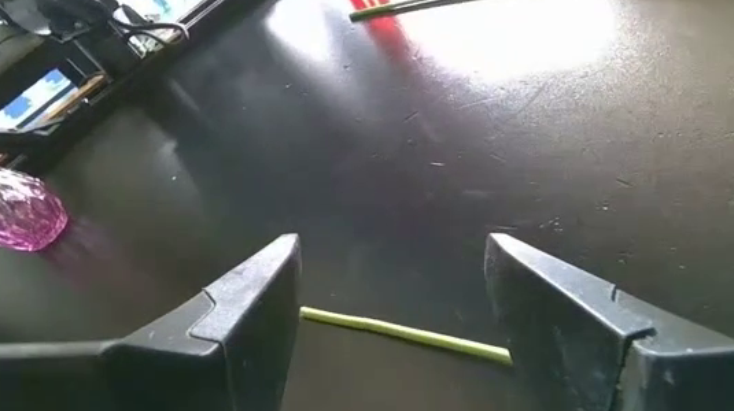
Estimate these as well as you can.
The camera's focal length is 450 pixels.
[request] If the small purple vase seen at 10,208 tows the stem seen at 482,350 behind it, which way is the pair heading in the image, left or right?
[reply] left
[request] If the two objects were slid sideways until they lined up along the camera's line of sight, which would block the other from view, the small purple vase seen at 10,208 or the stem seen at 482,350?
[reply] the stem
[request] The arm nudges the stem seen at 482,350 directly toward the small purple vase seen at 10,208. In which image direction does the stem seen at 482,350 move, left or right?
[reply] left
